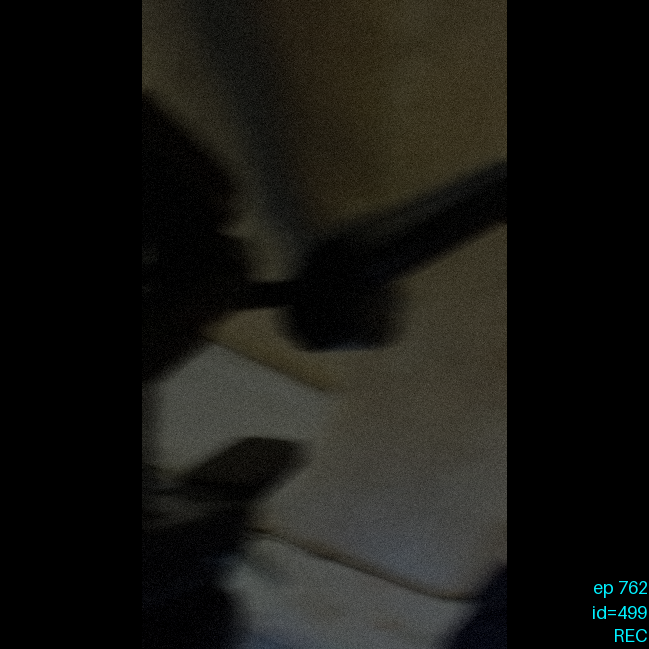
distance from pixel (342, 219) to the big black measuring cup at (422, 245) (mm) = 31
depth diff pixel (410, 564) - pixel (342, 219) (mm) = 197
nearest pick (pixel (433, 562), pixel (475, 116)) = pixel (475, 116)
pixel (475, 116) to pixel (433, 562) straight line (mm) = 298
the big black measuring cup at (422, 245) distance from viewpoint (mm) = 142
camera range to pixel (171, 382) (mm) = 280
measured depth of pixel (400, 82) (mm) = 124
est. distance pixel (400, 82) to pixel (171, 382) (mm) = 205
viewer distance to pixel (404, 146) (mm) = 136
